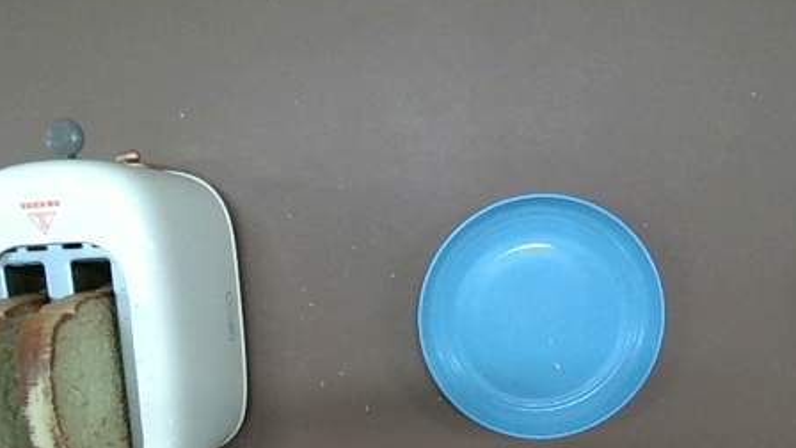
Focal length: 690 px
The white toaster is fixed in place; which horizontal direction should the blue plate at pixel 541,313 be shifted to reach it?
Answer:
left
Hey, quick question: would the blue plate at pixel 541,313 be narrow enough for the gripper if the fingers open to 10 inches? True or false?
Answer:
True
